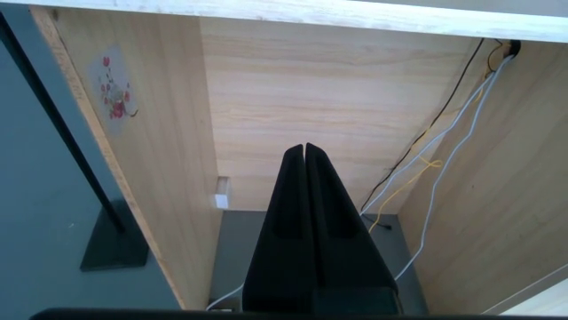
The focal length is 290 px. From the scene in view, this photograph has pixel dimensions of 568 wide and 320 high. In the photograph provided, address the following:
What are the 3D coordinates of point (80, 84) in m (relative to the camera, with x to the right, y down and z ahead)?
(-0.192, -0.081, 0.290)

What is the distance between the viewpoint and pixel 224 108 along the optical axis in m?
0.829

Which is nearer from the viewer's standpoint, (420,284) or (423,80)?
(423,80)

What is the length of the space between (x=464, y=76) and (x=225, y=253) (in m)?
0.918

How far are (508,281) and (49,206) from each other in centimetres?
141.7

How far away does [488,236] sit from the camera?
0.747 meters

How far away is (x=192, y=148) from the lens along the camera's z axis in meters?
0.673

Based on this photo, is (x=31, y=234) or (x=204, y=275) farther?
(x=31, y=234)

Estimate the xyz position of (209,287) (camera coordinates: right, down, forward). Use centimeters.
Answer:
(-22.2, 39.2, 97.3)

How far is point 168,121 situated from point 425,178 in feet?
2.856

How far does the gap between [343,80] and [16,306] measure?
114.5cm

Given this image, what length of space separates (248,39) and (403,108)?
47.3 centimetres

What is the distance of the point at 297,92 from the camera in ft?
2.637

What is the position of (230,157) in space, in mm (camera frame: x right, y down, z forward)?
(-155, -33, 965)

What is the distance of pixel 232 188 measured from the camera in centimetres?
107.2

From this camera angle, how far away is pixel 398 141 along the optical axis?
93.2 cm

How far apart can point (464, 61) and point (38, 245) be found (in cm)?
139.3

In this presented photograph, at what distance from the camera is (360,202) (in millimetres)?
1155

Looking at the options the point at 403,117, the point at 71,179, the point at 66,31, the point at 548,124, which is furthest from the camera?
the point at 71,179

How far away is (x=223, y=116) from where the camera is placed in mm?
846

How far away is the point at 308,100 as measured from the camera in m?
0.819

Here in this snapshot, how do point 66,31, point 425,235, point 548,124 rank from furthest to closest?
1. point 425,235
2. point 548,124
3. point 66,31

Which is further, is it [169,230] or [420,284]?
[420,284]
